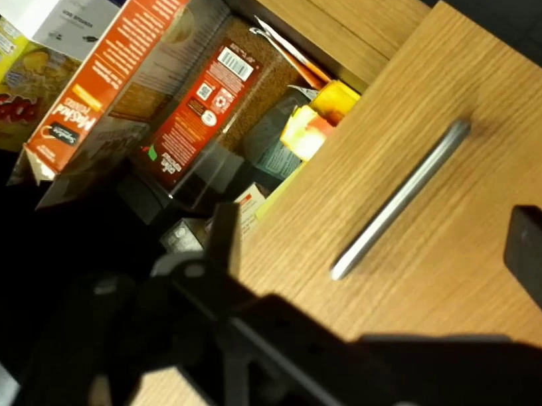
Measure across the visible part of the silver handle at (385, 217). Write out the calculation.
Actual span ≈ 9.7 cm
Opposite edges: (333, 279), (467, 121)
Span in pixels = sqrt((467 - 333)^2 + (279 - 121)^2) = 207 px
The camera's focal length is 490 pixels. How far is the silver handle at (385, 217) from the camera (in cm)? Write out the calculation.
Distance from the camera = focal length * actual span / span in pixels = 490 * 9.7 / 207 = 23.0 cm
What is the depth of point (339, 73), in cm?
32.7
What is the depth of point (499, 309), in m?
0.24
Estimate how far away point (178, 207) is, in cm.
46.8
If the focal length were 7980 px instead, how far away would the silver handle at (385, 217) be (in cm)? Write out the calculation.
Distance from the camera = focal length * actual span / span in pixels = 7980 * 9.7 / 207 = 373.9 cm
